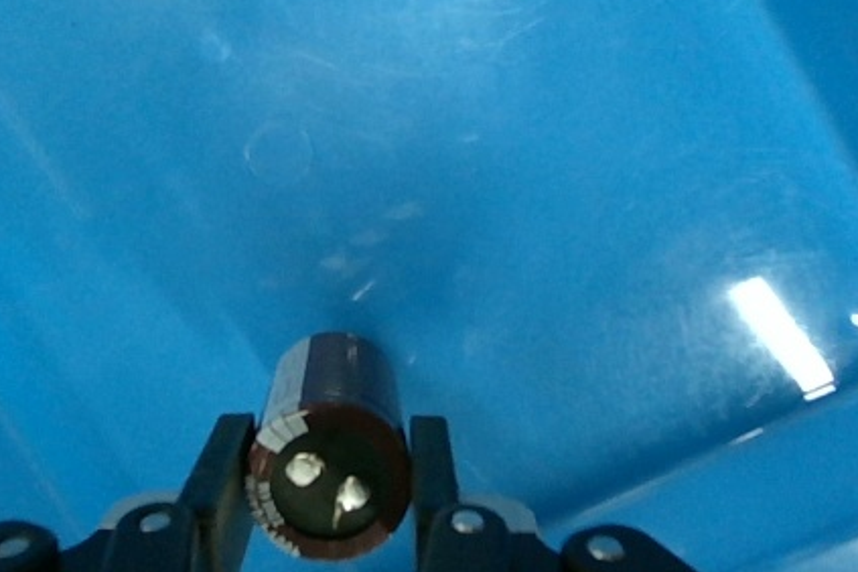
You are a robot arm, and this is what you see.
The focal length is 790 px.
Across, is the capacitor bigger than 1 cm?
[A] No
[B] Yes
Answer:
B
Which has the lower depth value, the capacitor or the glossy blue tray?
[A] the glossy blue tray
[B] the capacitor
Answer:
B
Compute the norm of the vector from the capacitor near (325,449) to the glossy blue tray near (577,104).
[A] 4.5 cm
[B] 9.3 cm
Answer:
B
